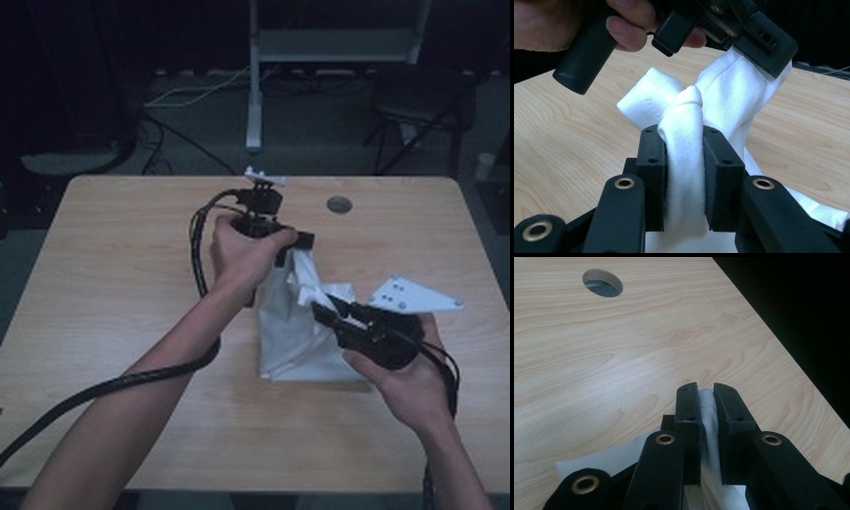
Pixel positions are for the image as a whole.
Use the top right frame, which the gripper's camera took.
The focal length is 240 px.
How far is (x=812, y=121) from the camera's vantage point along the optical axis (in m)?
0.34

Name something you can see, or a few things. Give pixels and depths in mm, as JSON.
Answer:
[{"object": "white cloth", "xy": [732, 90], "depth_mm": 148}]

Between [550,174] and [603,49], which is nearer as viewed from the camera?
[603,49]

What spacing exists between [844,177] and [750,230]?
9.45 inches

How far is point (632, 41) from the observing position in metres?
0.15

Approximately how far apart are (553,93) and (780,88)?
1.284 ft

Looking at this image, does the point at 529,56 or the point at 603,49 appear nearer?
the point at 603,49

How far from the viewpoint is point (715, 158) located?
0.08 meters

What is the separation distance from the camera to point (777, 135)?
31.6 cm

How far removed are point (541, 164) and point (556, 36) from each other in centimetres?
20.1

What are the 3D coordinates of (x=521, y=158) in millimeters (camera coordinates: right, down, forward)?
(-202, 40, 284)

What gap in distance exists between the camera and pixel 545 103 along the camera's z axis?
39.1 cm

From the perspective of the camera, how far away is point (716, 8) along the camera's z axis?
132mm

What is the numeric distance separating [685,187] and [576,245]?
3.9 cm

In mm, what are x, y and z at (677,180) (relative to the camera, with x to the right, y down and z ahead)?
(-2, 19, 84)

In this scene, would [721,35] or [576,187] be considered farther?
[576,187]

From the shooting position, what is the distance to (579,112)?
36.6cm

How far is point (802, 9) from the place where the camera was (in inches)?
72.28
